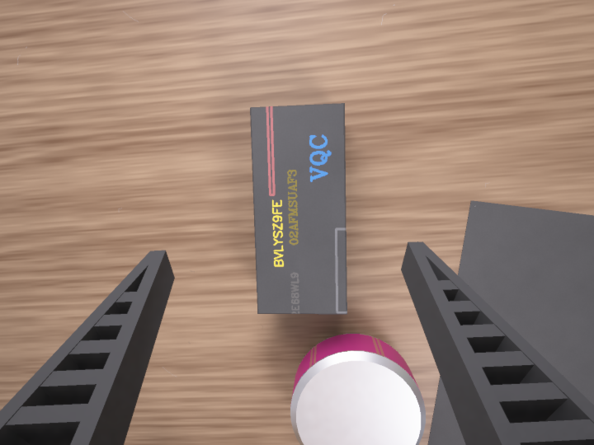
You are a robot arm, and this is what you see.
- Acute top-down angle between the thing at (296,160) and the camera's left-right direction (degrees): 89 degrees
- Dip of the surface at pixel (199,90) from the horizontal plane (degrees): 0 degrees
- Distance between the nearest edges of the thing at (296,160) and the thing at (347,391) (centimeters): 2.6 cm
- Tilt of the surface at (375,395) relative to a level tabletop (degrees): 0 degrees
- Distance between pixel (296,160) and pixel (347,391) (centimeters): 14.5 cm
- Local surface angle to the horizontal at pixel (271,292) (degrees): 0 degrees
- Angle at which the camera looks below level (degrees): 83 degrees
